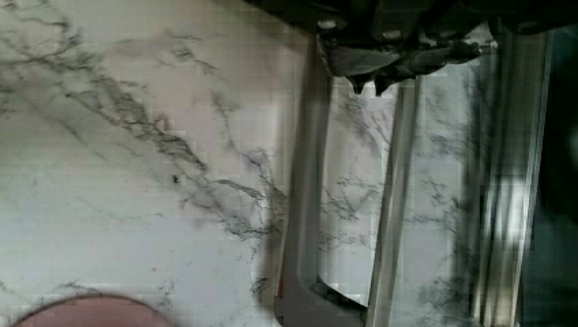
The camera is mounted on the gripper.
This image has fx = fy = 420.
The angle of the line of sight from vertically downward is 31°.
